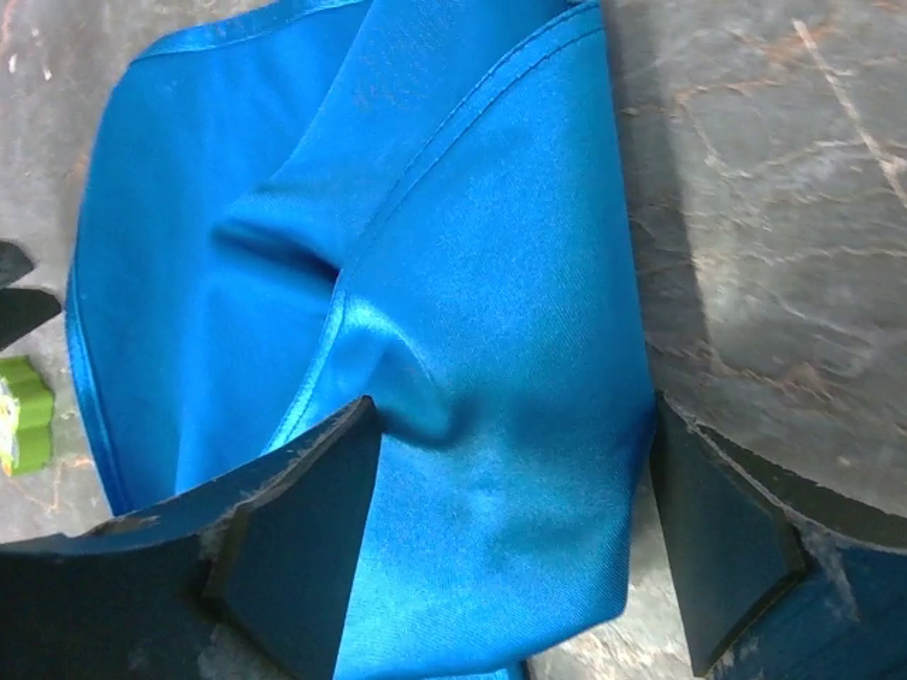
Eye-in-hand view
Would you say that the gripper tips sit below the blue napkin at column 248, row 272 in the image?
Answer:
yes
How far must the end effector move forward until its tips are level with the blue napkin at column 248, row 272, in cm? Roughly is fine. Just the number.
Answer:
7
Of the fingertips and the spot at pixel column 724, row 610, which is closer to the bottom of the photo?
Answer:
the spot at pixel column 724, row 610
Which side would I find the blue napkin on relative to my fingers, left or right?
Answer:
left
